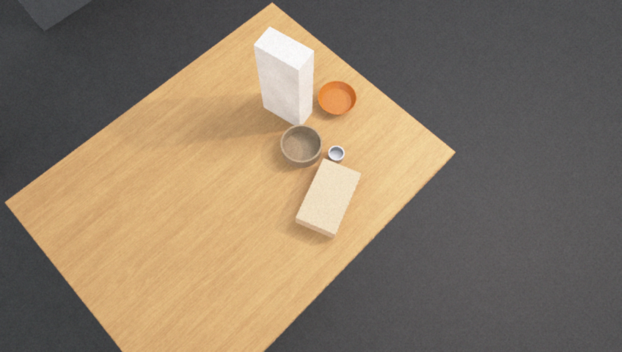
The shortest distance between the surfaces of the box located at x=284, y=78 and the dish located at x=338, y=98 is 19 mm.
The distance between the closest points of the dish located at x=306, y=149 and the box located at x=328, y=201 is 13 mm.
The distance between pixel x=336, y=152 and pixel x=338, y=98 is 133 mm.
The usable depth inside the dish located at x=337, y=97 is 16 mm.
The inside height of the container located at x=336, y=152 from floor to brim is 18 mm.
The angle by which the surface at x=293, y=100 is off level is 90°.
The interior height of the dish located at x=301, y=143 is 29 mm.
